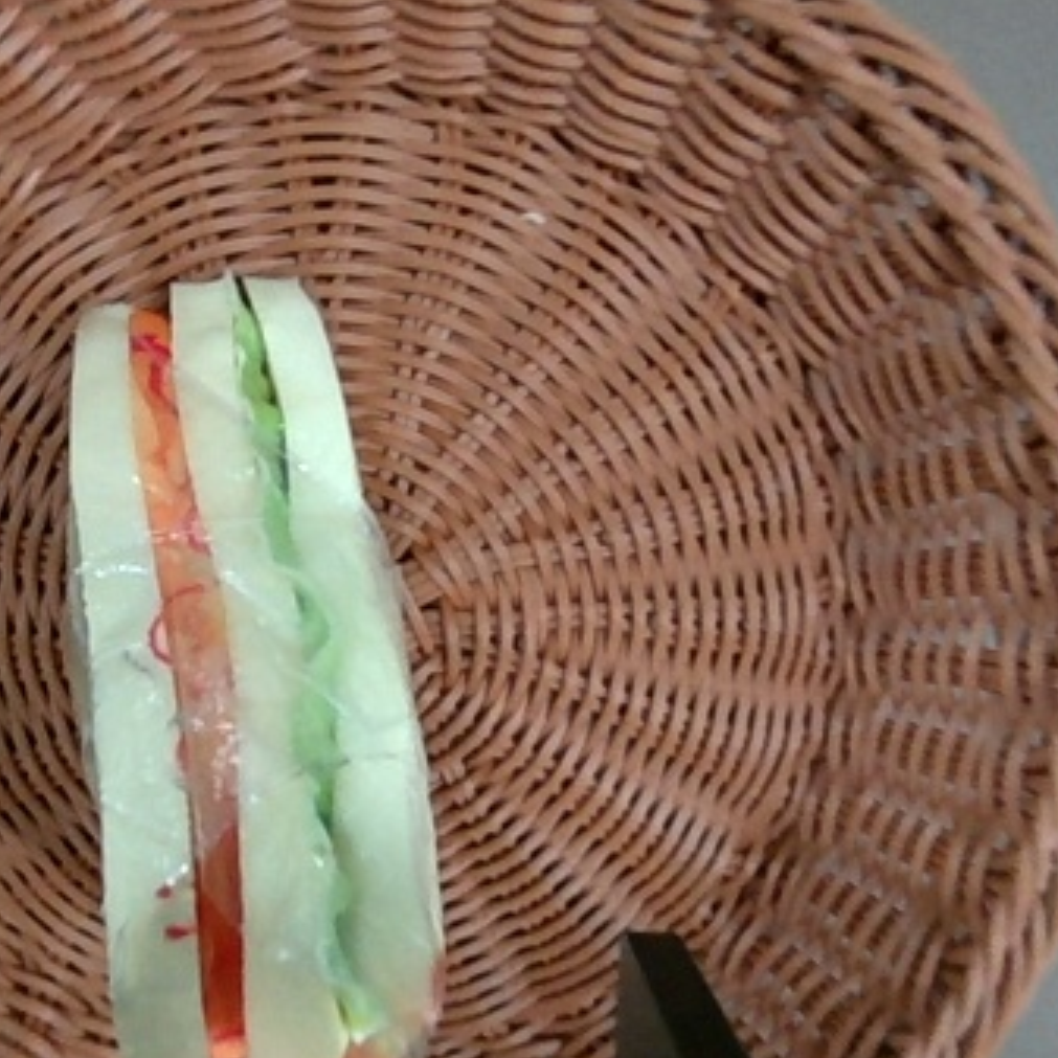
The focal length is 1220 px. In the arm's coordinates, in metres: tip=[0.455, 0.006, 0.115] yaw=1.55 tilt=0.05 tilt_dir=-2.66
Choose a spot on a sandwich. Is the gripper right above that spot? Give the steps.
Sandwich: pixel (259, 767)
Where the gripper would land: (270, 951)
Error right in the image ≈ -0.002 m
Error up in the image ≈ 0.020 m
Image right, in the arm's axes = (cos(yaw), sin(yaw)) = (cos(1.55), sin(1.55)) = (0.021, 1.000)
Image up, in the arm's axes = (-sin(yaw), cos(yaw)) = (-1.000, 0.021)
Move = error right * image right + error up * image up = -0.002 * (0.021, 1.000) + 0.020 * (-1.000, 0.021) = (-0.020, -0.002) m
Target = tip + move = (0.455, 0.006) + (-0.020, -0.002) = (0.435, 0.004) m
Distance to move = sqrt((-0.020)^2 + (-0.002)^2) = 0.02010 m
Lined up (within 0.02 m)? 0.02010 >= 0.02, so no
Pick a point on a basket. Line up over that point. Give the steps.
Basket: pixel (733, 381)
Where the gripper would land: (270, 951)
Error right in the image ≈ 0.088 m
Error up in the image ≈ 0.078 m
Image right, in the arm's axes = (cos(yaw), sin(yaw)) = (cos(1.55), sin(1.55)) = (0.021, 1.000)
Image up, in the arm's axes = (-sin(yaw), cos(yaw)) = (-1.000, 0.021)
Move = error right * image right + error up * image up = 0.088 * (0.021, 1.000) + 0.078 * (-1.000, 0.021) = (-0.076, 0.090) m
Target = tip + move = (0.455, 0.006) + (-0.076, 0.090) = (0.379, 0.096) m
Distance to move = sqrt((-0.076)^2 + 0.090^2) = 0.118 m
Lined up to begin with (within 0.02 m)? 0.118 >= 0.02, so no
